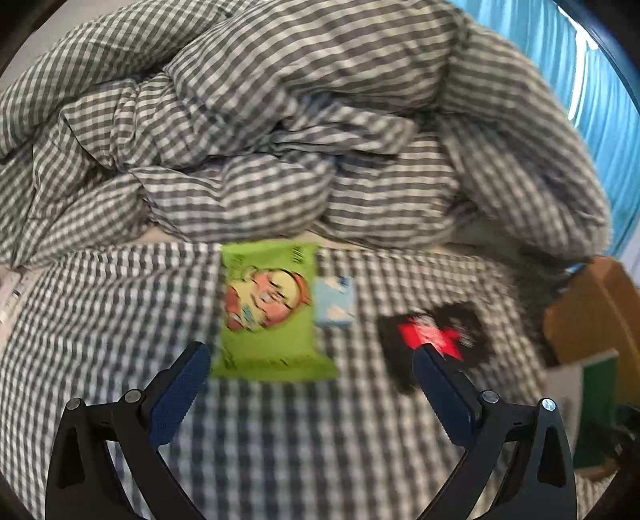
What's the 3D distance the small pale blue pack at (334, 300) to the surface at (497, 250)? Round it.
30 cm
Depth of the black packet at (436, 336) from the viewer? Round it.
21 cm
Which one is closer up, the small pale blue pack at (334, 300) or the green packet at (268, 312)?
the green packet
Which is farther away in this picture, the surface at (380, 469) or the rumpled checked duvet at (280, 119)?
the rumpled checked duvet at (280, 119)
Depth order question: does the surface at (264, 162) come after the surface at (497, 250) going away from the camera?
no
